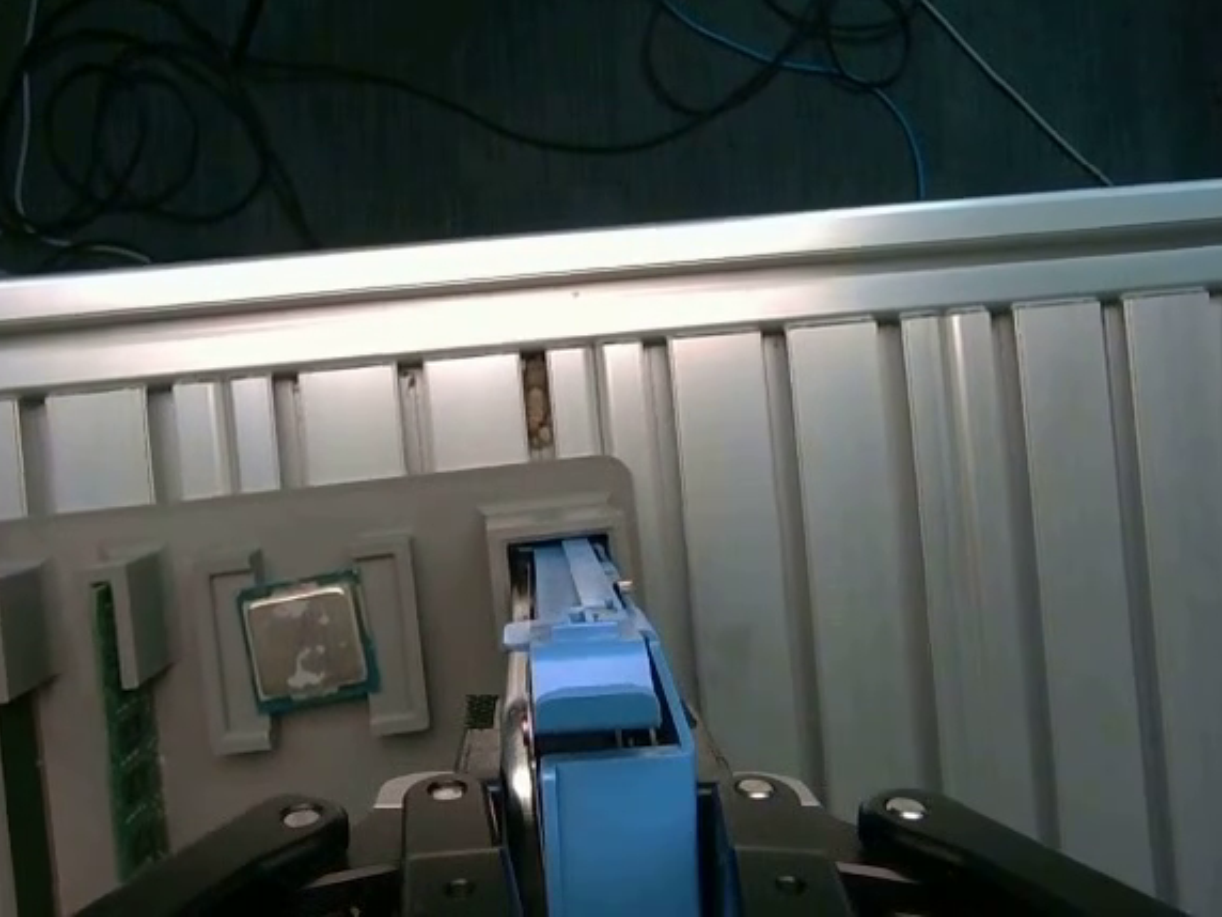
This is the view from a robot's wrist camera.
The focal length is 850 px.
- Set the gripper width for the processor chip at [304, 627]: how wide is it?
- 3.4 centimeters
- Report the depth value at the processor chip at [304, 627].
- 25.1 centimeters
